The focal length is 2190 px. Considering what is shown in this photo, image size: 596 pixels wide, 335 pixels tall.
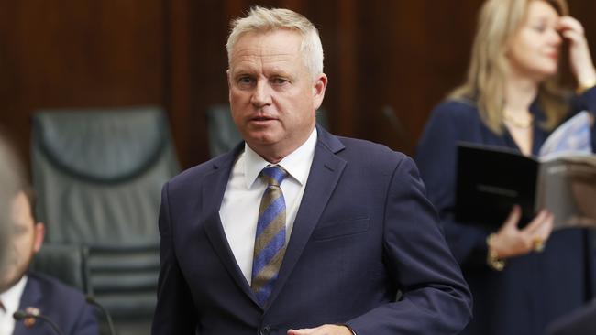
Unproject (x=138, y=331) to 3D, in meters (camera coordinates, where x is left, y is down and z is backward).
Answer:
(0.53, 0.55, -7.26)

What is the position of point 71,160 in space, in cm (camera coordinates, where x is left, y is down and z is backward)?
(82, -3, -796)

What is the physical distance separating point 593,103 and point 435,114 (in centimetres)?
47

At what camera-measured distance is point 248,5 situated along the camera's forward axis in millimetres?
9422

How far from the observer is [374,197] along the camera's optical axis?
140 inches

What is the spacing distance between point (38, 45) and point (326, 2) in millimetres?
1289

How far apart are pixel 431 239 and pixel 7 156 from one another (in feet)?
7.28

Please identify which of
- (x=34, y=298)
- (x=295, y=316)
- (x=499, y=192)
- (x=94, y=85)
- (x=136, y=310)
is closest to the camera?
(x=295, y=316)

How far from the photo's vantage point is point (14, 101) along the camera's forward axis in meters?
9.14

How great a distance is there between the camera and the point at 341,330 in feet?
10.9

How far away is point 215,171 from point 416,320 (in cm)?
51

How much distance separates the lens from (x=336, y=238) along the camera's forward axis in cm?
353

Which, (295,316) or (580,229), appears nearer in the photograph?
(295,316)

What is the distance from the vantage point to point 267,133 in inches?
139

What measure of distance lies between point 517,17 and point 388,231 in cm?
324

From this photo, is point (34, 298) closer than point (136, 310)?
Yes

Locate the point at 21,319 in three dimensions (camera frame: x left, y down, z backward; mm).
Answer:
(602, 333, -4766)

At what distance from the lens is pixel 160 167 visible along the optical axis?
809 cm

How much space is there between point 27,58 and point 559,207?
360 cm

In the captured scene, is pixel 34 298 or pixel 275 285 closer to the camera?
pixel 275 285

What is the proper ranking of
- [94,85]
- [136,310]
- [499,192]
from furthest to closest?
[94,85] > [136,310] > [499,192]

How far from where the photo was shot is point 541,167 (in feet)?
19.6

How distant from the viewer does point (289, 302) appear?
11.4 ft
